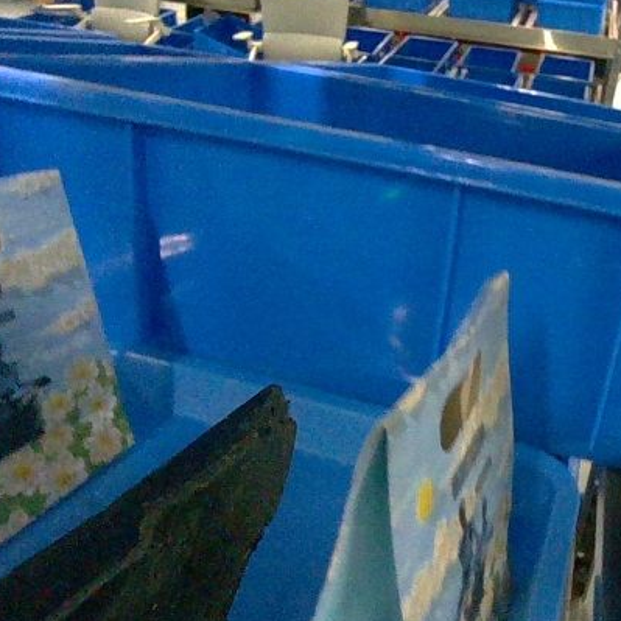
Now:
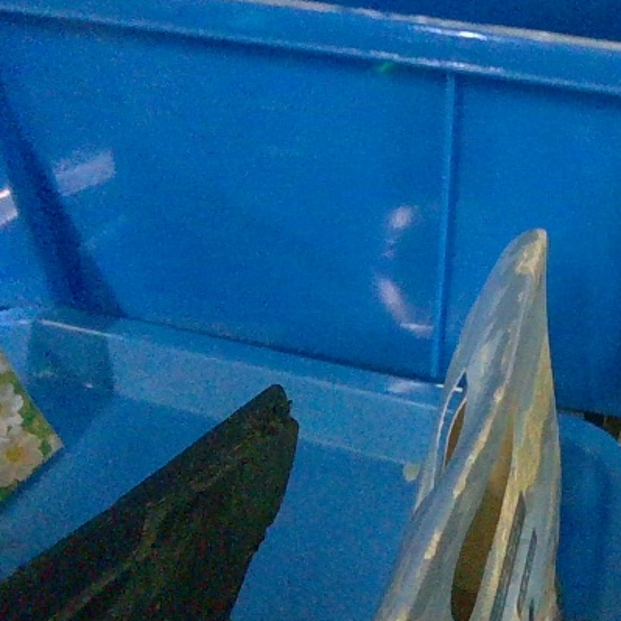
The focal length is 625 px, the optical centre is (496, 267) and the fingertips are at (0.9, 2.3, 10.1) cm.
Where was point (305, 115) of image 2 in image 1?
[347, 207]
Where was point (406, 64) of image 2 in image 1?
[425, 177]
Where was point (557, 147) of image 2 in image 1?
[529, 240]
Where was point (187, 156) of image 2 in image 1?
[258, 231]
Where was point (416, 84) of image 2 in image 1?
[430, 191]
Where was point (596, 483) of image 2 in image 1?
[546, 492]
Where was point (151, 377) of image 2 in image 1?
[203, 402]
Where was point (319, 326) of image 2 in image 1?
[343, 367]
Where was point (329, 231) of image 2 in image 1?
[359, 292]
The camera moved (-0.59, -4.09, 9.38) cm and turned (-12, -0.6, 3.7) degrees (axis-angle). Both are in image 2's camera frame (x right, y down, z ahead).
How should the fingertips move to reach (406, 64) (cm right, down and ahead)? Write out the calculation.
Same point in image 1: (425, 177)
Lens distortion: small
With the camera's turn undone = (425, 177) rotated by (12, 0.6, -3.7) degrees = (418, 42)
Shift in y = 42 - 64 = -22 px
Pixels from centre = 42 - 267 = -225 px
Depth = (focal length * move down - pixels from centre * move ahead) / shift = (625 * (-4.09) - (-225) * 9.38) / (-22) = (-2556.25 - (-2110.5)) / (-22) = -445.75 / (-22) = 20.3 cm
Right of the camera = (x - centre x) * depth / focal length = (406 - 496) * 20.3 / 625 = -2.9 cm
Down from the camera = (y - centre y) * depth / focal length = (64 - 267) * 20.3 / 625 = -6.6 cm
Offset = (right, down, depth) - fingertips = (-2.9, -6.6, 20.3) - (0.9, 2.3, 10.1) = (-3.8, -8.9, 10.2) cm
Between the fingers? no
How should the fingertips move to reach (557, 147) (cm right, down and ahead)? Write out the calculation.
Same point in image 1: (529, 240)
Lens distortion: small
With the camera's turn undone = (529, 240) rotated by (12, 0.6, -3.7) degrees = (531, 103)
Shift in y = 103 - 147 = -44 px
Pixels from centre = 103 - 267 = -164 px
Depth = (focal length * move down - pixels from centre * move ahead) / shift = (625 * (-4.09) - (-164) * 9.38) / (-44) = (-2556.25 - (-1538.32)) / (-44) = -1017.93 / (-44) = 23.1 cm
Right of the camera = (x - centre x) * depth / focal length = (557 - 496) * 23.1 / 625 = 2.3 cm
Down from the camera = (y - centre y) * depth / focal length = (147 - 267) * 23.1 / 625 = -4.4 cm
Offset = (right, down, depth) - fingertips = (2.3, -4.4, 23.1) - (0.9, 2.3, 10.1) = (1.4, -6.7, 13.0) cm
Between the fingers? no
